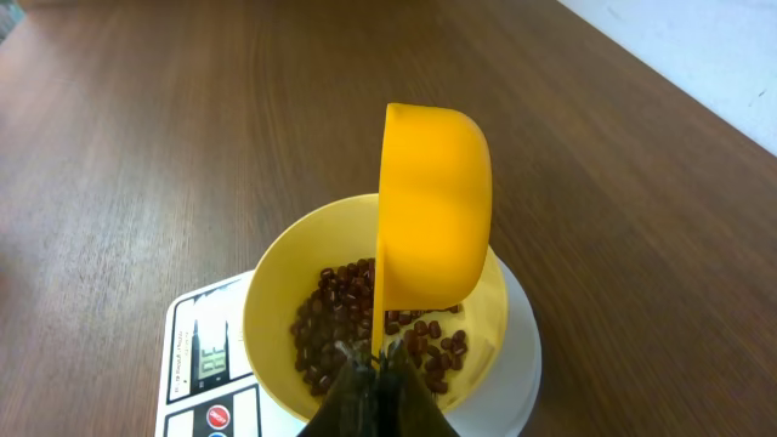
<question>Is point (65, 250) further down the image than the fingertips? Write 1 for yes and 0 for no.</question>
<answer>0</answer>
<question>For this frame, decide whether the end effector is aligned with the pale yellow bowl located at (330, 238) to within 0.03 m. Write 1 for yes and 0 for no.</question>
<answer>0</answer>
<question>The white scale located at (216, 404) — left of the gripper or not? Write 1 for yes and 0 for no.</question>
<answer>1</answer>
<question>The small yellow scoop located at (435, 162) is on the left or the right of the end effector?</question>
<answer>right</answer>
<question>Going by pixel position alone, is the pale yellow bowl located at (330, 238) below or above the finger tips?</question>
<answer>above</answer>
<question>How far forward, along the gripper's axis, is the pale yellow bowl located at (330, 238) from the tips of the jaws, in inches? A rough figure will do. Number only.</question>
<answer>5</answer>
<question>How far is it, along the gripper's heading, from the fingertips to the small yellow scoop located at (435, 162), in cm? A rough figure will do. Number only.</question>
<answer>3</answer>
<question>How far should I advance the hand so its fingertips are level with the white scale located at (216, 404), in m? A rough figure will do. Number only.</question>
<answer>0.08</answer>
